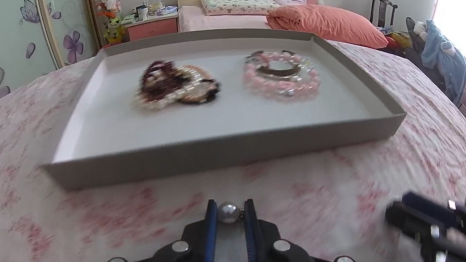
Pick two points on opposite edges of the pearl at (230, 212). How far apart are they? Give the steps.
Physical size ~ 1.3 cm
Endpoints: (230, 201), (230, 223)
Apparent size = 223 - 201 = 22 px
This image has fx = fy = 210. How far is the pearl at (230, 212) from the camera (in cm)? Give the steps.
Distance = focal length * physical size / apparent size = 210 * 1.3 / 22 = 12.4 cm
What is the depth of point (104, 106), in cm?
19.2
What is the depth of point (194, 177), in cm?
14.3
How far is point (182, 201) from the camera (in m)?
0.13
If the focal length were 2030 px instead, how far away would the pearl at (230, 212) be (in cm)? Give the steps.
Distance = focal length * physical size / apparent size = 2030 * 1.3 / 22 = 120.0 cm
